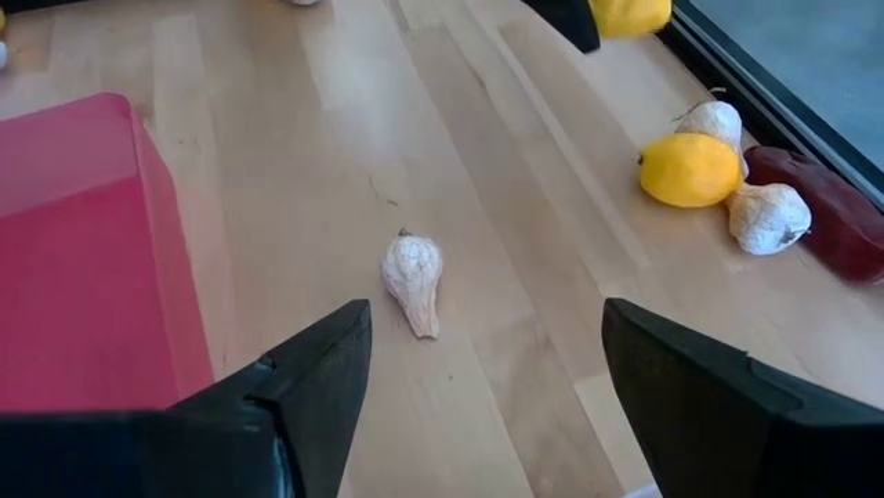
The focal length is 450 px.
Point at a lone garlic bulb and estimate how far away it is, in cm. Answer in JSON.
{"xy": [416, 282], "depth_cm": 27.7}
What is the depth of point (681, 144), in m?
0.32
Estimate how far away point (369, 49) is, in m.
0.44
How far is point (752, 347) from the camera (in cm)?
28.4
